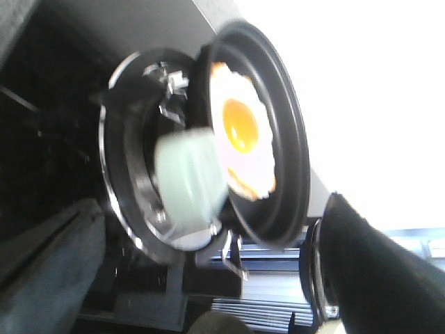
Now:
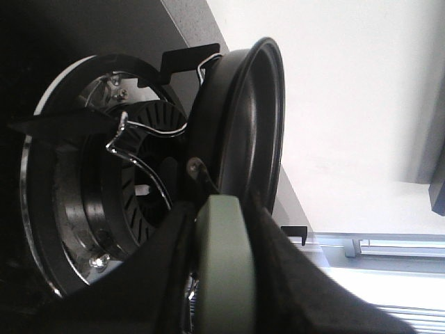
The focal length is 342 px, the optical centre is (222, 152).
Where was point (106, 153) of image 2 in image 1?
[160, 120]
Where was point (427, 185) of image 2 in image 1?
out of view
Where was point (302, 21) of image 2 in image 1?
[330, 10]
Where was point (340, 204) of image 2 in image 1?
[397, 198]
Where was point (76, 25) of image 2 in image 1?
[131, 27]
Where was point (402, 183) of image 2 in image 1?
out of view
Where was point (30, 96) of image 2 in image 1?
[102, 81]
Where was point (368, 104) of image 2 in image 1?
[410, 84]
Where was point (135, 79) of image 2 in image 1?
[180, 71]
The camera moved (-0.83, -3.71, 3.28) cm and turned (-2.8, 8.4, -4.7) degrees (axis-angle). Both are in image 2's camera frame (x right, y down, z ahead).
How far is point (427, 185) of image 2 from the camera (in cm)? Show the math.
Same point in image 1: out of view, so can't triangulate
Depth: about 79.5 cm
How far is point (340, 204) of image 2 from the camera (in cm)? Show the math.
Same point in image 1: (397, 198)
Lens distortion: small
With the camera's turn undone = (397, 198) rotated by (2.8, -8.4, 4.7) degrees = (334, 190)
Shift in y = 190 - 204 = -14 px
Pixels from centre = 190 - 152 = 38 px
Depth = (focal length * move down - pixels from centre * move ahead) / shift = (342 * (-3.71) - 38 * 3.28) / (-14) = (-1268.82 - 124.64) / (-14) = -1393.46 / (-14) = 99.5 cm
